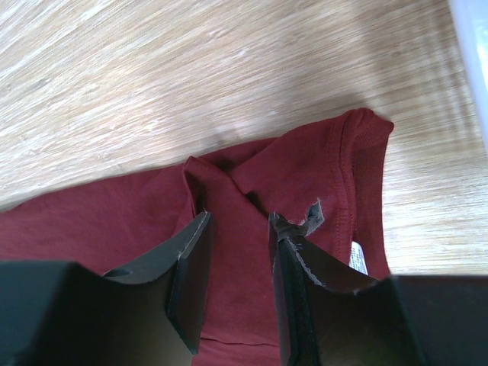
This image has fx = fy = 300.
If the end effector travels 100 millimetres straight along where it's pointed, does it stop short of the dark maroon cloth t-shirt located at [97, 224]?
No.
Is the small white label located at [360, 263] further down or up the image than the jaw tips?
Down.
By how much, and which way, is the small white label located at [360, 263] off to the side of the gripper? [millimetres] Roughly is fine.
79 to the right
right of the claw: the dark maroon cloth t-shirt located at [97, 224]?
No.
